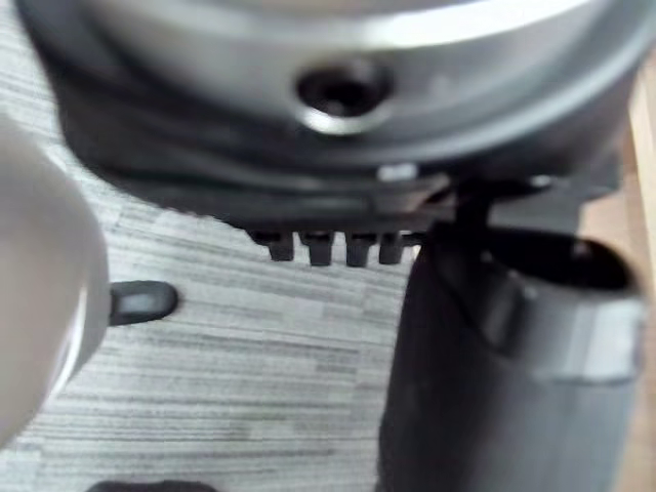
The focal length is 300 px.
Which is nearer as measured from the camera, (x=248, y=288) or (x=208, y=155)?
(x=208, y=155)

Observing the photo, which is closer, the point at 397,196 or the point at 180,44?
the point at 180,44

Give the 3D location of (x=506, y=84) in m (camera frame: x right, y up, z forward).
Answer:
(0.023, 0.026, 0.042)

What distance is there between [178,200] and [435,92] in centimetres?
5.2

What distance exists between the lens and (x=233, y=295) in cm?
49.0

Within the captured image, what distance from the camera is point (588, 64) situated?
0.125 ft

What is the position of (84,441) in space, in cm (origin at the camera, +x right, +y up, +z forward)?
(-34.8, -23.5, 41.4)

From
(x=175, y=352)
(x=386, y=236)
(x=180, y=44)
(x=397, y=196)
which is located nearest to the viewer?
(x=180, y=44)

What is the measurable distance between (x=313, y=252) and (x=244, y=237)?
411 millimetres

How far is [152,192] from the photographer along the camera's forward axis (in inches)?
2.36

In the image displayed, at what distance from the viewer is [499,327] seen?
46mm

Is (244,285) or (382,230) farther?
(244,285)

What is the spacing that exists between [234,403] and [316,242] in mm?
452

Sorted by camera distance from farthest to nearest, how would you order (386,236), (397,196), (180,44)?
1. (386,236)
2. (397,196)
3. (180,44)

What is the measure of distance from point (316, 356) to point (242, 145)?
1.686 ft

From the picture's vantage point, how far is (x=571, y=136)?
47 mm

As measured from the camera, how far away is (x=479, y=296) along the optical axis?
4.9cm

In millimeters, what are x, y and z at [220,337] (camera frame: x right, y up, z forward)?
(-187, -110, 479)

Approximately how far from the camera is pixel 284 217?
7.0 centimetres

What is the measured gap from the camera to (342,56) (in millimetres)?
40

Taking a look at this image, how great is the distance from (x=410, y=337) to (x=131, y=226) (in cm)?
50.8

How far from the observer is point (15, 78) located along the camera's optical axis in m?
0.41
